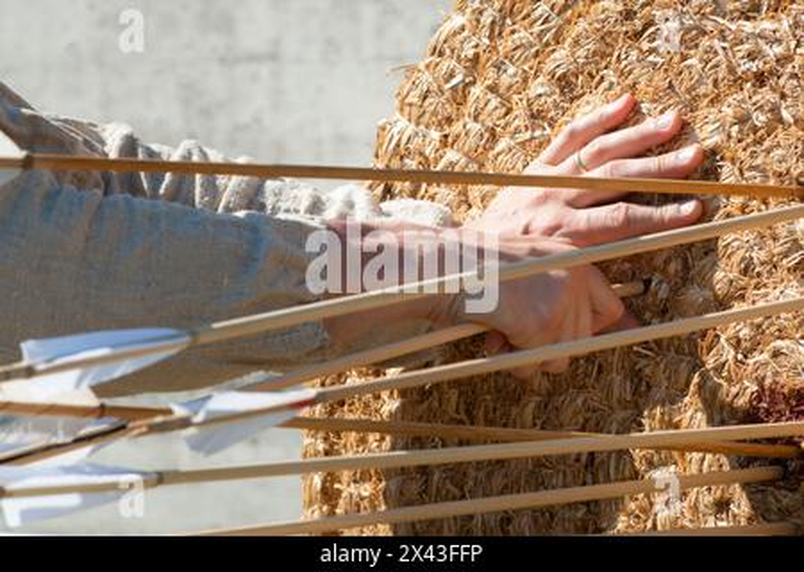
Between the white fletching located at (x=95, y=349) and the wooden arrow shaft located at (x=510, y=504), the distance is 1.4 ft.
The physical length of the white fletching located at (x=95, y=349) comes to roughly 0.4 ft.
Comparing the white fletching located at (x=95, y=349) with the wooden arrow shaft located at (x=510, y=504), the object at greater depth is the wooden arrow shaft.
